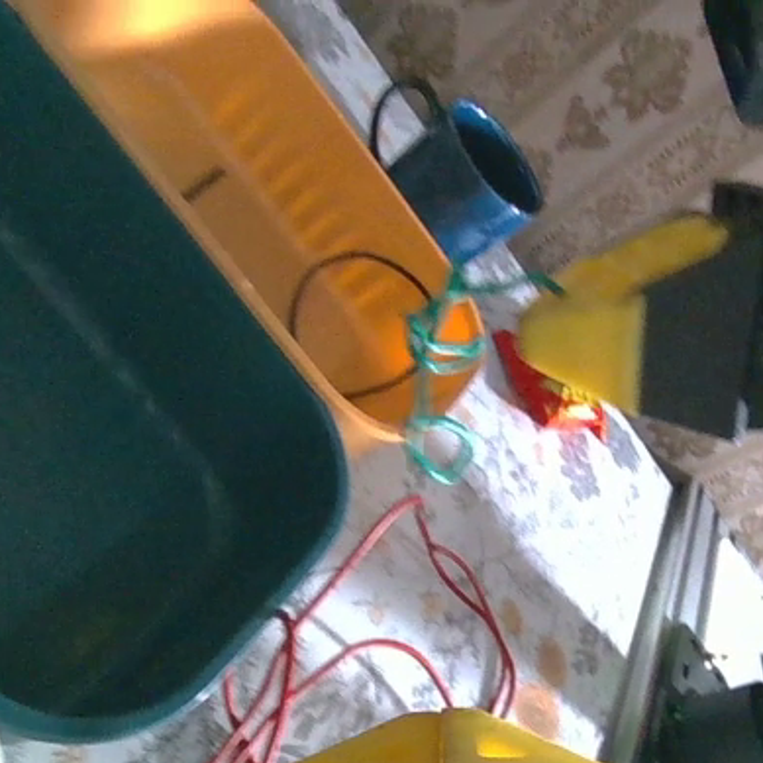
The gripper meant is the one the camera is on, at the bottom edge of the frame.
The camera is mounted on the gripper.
### Depth reading at the blue mug?
Approximately 453 mm

### How far is the orange tray at x=197, y=83 from the fingertips, broken down into sideways, up-down and forward-back?
127 mm to the left, 82 mm up, 384 mm forward

### Is the gripper more to the left than the blue mug is?
Yes

### How far to go forward till I'm level with the teal tray at x=57, y=436?
Approximately 182 mm

